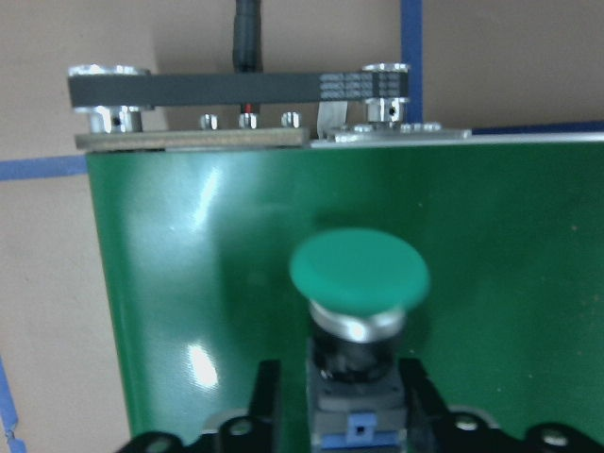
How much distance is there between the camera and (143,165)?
0.151 metres

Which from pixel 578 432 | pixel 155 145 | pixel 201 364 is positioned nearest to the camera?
pixel 578 432

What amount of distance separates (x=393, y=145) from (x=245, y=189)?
53 mm

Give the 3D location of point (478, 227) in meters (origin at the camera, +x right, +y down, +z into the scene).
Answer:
(0.063, 0.000, 0.158)

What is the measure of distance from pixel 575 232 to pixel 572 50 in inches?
4.12

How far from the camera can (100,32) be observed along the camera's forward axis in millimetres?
205

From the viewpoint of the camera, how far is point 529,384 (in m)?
0.174

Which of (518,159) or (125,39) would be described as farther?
(125,39)

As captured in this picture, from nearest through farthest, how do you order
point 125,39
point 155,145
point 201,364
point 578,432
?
point 578,432 → point 155,145 → point 201,364 → point 125,39

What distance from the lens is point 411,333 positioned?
16.8 cm

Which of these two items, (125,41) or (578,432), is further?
(125,41)

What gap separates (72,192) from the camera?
22.5cm

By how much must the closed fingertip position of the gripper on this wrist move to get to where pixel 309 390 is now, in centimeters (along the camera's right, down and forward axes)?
(-1.1, -0.9, -2.9)

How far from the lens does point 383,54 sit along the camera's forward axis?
209 mm

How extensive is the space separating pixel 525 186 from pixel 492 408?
0.295ft

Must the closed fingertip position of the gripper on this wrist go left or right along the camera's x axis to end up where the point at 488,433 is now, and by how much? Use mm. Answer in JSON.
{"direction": "right", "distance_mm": 32}

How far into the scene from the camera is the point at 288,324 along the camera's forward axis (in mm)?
166

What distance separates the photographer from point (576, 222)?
158mm

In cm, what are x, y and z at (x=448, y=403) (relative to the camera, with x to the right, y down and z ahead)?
(5.8, 7.0, 17.6)

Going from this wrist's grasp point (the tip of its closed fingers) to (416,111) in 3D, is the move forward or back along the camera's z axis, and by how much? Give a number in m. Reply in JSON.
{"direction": "forward", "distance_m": 0.055}

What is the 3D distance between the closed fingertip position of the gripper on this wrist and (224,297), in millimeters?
53

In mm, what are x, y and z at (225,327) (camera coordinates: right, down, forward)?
(-30, 37, 166)

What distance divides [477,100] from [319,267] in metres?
0.141

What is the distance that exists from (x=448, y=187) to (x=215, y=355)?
0.107m

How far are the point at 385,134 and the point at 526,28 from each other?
0.107 meters

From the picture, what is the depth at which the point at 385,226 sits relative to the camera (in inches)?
6.21

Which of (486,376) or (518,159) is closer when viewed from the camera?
(518,159)
